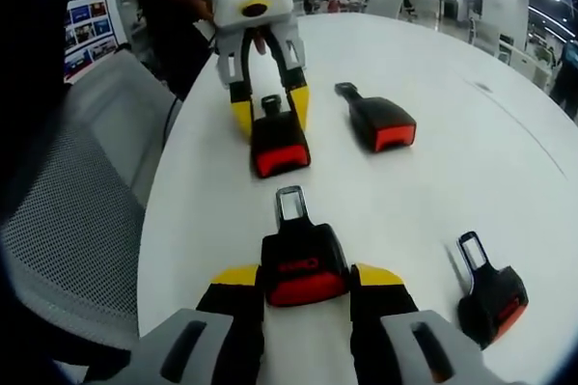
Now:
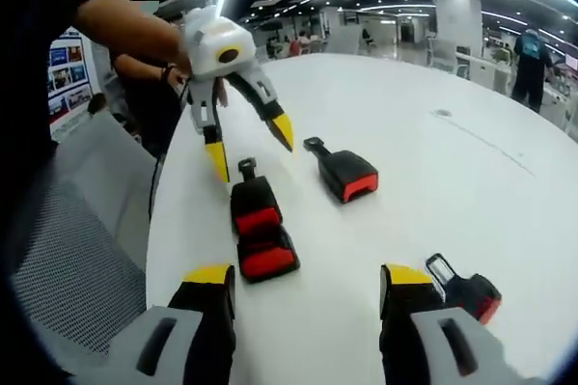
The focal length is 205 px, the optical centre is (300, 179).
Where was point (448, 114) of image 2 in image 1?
[487, 89]
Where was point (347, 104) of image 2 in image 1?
[385, 59]
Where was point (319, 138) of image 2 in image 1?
[352, 84]
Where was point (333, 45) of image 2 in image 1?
[373, 8]
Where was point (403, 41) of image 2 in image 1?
[446, 17]
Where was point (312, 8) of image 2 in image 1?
out of view
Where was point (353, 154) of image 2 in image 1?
[388, 102]
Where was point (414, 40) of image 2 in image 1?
[457, 18]
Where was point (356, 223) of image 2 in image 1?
[385, 175]
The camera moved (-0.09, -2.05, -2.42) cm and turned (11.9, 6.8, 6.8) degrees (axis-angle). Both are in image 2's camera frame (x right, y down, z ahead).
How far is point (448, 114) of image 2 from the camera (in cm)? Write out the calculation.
Match in image 1: (487, 89)
Lens distortion: too large to triangulate
Depth by eye ≈ 37.5 cm
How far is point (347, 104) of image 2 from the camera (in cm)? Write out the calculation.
Match in image 1: (385, 59)
Lens distortion: too large to triangulate
Depth by eye ≈ 47.1 cm
